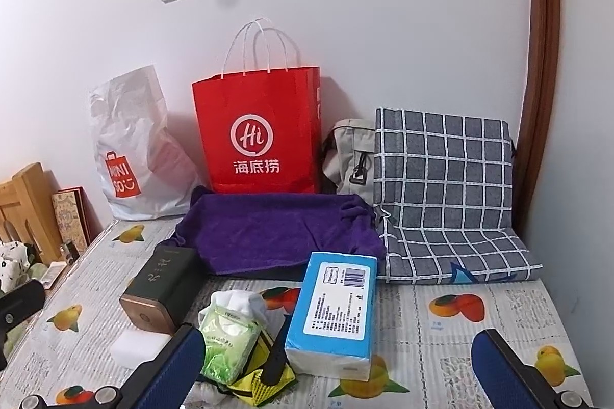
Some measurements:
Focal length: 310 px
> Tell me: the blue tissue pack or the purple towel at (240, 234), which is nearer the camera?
The blue tissue pack.
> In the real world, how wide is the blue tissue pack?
Approximately 8.7 cm.
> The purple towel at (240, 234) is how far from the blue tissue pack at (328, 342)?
Approximately 32.1 cm.
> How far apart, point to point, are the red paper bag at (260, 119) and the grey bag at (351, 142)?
Approximately 17.7 cm.
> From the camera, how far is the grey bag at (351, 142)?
Approximately 57.8 cm.
